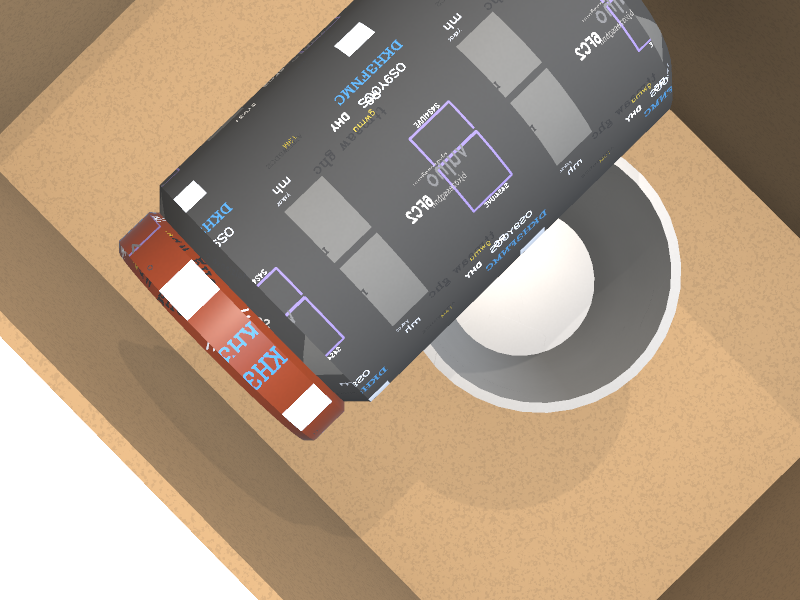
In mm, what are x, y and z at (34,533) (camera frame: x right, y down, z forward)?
(-135, 86, 491)

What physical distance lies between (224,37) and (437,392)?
6.02 inches

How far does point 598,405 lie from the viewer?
1.593 ft

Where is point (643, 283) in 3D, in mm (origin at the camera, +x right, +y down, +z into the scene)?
(78, -5, 428)

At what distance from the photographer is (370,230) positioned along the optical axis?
322 mm

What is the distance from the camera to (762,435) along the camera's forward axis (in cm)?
48.4

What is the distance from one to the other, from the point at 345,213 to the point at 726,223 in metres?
0.212

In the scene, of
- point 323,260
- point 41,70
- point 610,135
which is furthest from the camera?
point 41,70

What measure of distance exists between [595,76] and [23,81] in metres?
0.229

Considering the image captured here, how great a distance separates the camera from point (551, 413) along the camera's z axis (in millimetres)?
486

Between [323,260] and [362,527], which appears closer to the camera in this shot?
[323,260]

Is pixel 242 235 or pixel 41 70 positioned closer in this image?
pixel 242 235

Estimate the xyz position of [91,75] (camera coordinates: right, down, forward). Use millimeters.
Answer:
(-114, -83, 491)

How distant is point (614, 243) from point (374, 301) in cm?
14.9

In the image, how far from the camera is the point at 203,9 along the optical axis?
491 mm

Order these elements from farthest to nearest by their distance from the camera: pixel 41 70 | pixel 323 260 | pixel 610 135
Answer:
pixel 41 70 > pixel 610 135 > pixel 323 260

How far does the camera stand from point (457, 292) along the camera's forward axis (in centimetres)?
34.2

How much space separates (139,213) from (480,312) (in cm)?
13.1

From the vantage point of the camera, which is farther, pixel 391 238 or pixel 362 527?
pixel 362 527

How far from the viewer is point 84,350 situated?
363mm

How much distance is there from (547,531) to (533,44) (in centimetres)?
21.8

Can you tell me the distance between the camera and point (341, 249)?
1.054 feet

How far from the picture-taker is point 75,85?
49.1cm
